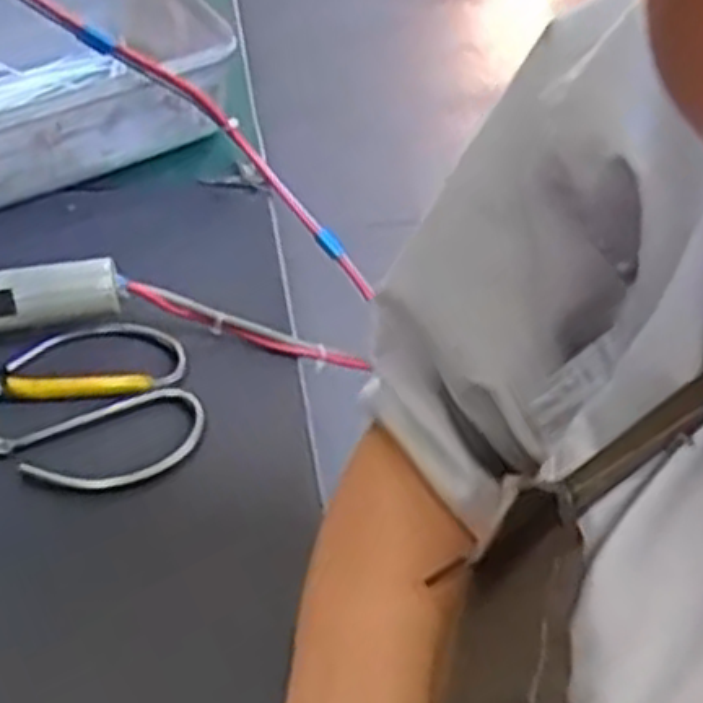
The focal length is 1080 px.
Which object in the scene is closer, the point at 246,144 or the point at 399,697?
the point at 399,697

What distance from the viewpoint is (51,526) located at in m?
0.487

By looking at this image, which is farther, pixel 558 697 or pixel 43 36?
pixel 43 36

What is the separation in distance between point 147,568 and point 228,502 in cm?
4.7

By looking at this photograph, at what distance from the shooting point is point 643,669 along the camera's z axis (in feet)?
0.710

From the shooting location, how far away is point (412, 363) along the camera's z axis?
325 millimetres

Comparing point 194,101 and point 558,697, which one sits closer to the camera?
point 558,697

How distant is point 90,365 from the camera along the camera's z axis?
1.818ft

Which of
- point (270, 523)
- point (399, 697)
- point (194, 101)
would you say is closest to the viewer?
point (399, 697)

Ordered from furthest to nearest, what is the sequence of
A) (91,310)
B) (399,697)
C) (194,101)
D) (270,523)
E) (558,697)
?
(194,101), (91,310), (270,523), (399,697), (558,697)

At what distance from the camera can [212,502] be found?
496mm

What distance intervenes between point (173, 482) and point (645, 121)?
0.335 metres

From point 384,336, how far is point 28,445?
0.257 m

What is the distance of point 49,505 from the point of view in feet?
1.612

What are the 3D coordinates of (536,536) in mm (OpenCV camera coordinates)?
(40, 40, 238)

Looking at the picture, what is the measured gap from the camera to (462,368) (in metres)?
0.308

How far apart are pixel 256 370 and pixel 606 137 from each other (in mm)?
349

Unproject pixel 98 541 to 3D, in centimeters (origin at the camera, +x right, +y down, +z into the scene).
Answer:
(-11.3, 8.4, 48.2)

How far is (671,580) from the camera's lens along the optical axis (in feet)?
0.713

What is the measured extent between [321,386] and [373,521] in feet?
0.737

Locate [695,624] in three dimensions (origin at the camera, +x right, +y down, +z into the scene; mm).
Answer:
(67, 53, 214)

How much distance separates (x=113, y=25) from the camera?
0.776 m

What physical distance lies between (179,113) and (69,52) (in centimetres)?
12.8
